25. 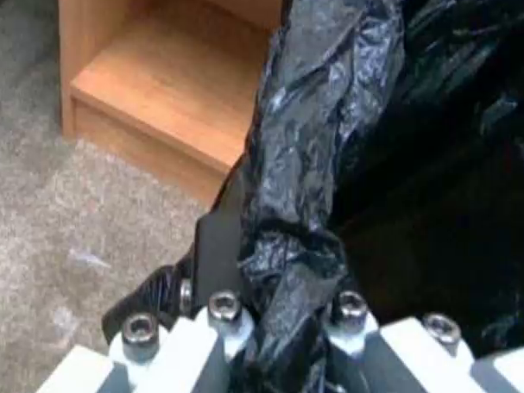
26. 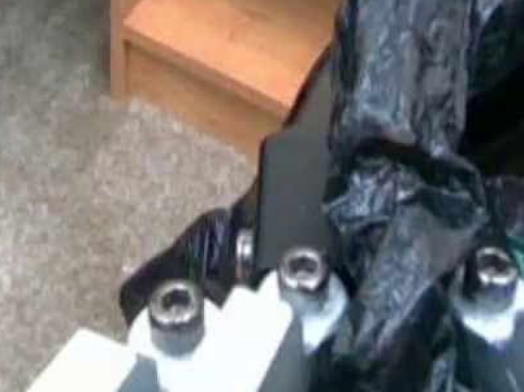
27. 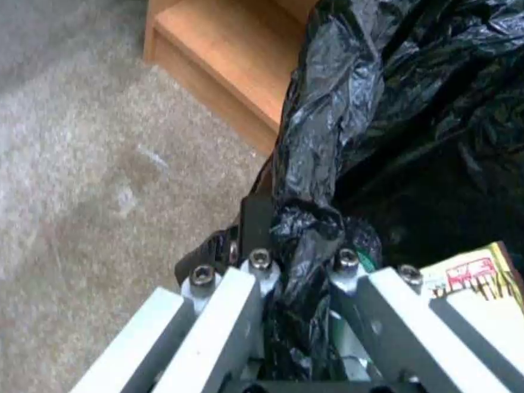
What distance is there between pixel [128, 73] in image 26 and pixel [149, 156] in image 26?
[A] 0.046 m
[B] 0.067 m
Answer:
B
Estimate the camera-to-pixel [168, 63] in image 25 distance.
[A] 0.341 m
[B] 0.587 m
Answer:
B
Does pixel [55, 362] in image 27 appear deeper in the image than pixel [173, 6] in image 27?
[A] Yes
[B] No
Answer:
B
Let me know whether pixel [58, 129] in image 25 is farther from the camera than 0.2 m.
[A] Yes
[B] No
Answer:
A
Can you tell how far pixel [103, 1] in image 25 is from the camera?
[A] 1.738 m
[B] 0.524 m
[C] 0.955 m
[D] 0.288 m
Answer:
B
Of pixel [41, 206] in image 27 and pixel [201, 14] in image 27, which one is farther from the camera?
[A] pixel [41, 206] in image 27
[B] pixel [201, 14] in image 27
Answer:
B
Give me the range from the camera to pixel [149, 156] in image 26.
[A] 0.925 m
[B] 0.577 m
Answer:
B
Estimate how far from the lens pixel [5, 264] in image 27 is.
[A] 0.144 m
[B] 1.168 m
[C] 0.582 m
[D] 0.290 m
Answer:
D
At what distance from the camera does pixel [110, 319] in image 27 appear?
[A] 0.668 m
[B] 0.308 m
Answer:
B
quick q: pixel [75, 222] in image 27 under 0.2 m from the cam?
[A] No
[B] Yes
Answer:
A
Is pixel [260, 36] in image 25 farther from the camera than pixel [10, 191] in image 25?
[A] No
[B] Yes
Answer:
B
